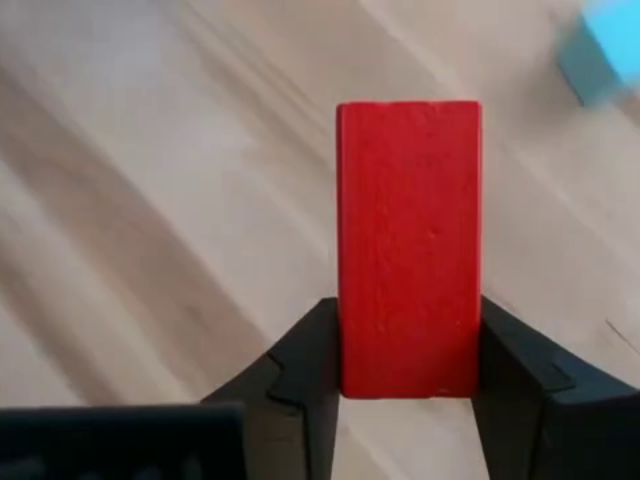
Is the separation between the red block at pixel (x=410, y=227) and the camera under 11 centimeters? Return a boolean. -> True
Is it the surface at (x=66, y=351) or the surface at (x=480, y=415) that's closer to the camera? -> surface at (x=480, y=415)
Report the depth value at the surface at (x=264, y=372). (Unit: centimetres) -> 6.9
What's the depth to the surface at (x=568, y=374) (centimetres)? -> 6.3
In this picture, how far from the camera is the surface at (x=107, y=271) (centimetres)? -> 21.6
